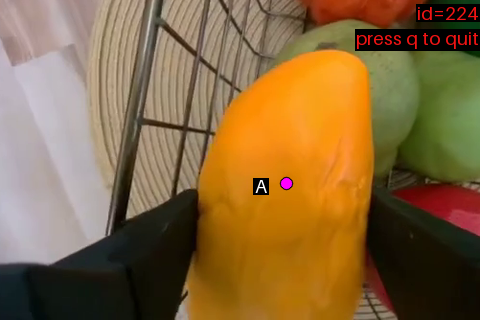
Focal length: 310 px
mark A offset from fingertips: right: 0.0cm, up: 1.7cm and back: 2.0cm
